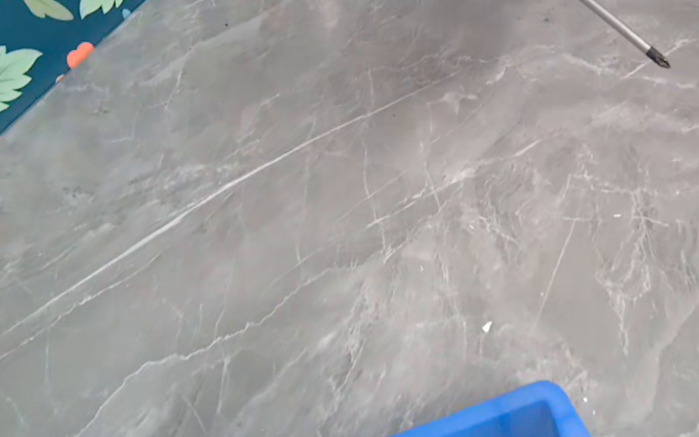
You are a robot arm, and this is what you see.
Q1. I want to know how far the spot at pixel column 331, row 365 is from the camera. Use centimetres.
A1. 33.0

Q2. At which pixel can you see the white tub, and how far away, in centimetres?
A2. can't see any white tub

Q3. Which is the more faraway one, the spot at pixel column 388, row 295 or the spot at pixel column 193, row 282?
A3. spot at pixel column 193, row 282

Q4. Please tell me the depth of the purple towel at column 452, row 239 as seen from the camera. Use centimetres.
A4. not in the image

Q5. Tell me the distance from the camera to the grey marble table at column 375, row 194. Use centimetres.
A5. 39.1

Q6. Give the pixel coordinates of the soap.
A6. no soap visible

